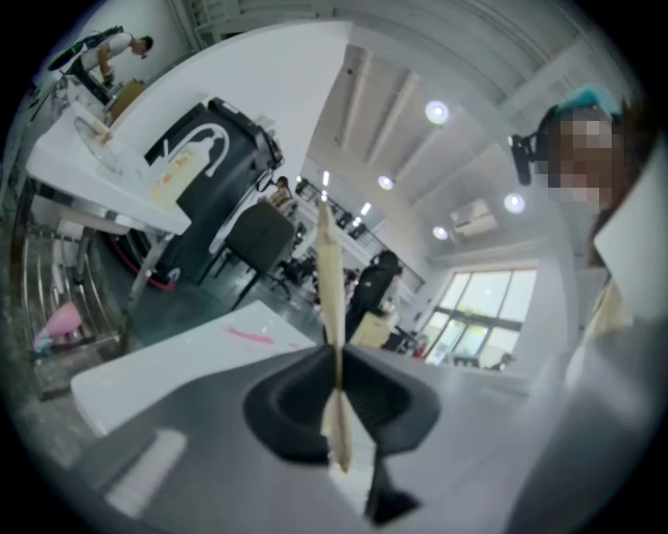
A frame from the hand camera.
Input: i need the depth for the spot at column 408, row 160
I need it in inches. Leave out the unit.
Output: 177.5
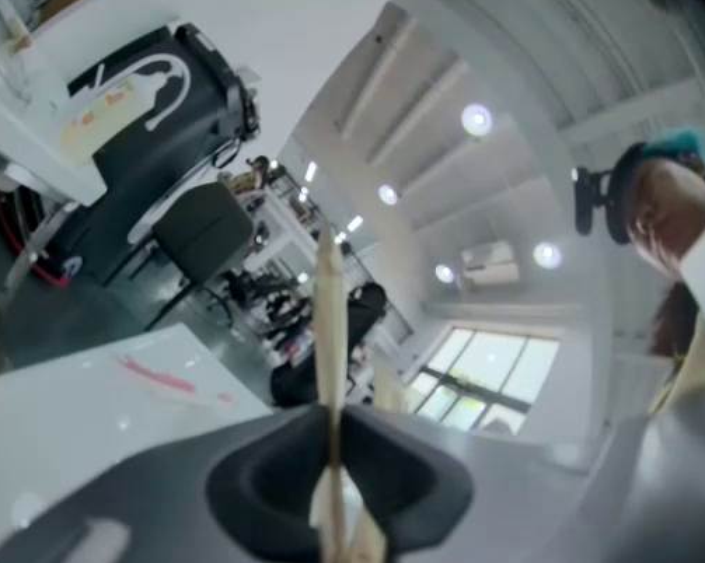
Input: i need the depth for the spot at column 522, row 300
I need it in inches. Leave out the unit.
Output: 168.9
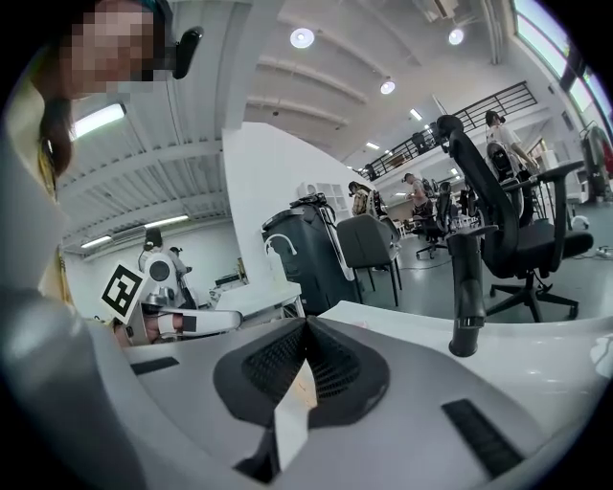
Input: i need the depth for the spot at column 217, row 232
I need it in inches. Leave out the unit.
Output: 140.6
